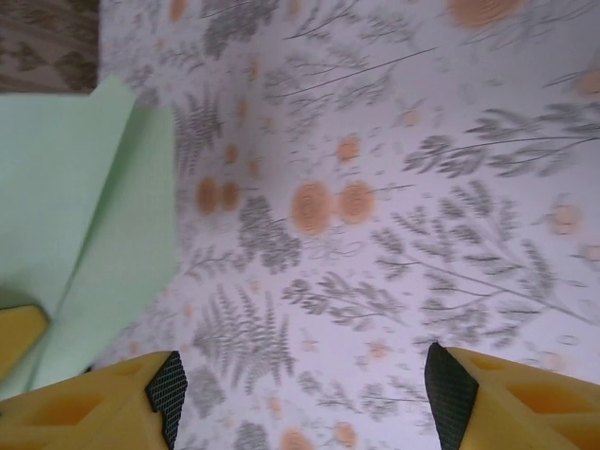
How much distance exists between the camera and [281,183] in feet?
1.001

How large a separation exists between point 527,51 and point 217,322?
0.326 metres

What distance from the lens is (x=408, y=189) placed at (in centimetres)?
22.5

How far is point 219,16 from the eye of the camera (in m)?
0.371

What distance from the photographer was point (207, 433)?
0.381 m

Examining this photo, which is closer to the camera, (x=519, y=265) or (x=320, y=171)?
(x=519, y=265)

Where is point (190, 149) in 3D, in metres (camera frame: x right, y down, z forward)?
(-0.120, -0.083, 0.407)

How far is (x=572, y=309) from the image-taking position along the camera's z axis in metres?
0.167

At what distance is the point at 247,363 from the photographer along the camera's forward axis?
1.096 feet

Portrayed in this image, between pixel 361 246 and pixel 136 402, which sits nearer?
pixel 136 402

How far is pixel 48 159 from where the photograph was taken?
0.199 m

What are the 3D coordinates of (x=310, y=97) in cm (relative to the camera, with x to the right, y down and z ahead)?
(0.8, -9.8, 28.2)

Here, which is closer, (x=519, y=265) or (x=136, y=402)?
(x=136, y=402)

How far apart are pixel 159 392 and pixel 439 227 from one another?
0.175m

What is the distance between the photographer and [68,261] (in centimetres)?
20.3

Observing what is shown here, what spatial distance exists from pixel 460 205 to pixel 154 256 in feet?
0.575

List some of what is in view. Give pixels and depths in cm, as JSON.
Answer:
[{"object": "sheet", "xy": [81, 189], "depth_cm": 19.9}]

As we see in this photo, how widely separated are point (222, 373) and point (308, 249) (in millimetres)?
171
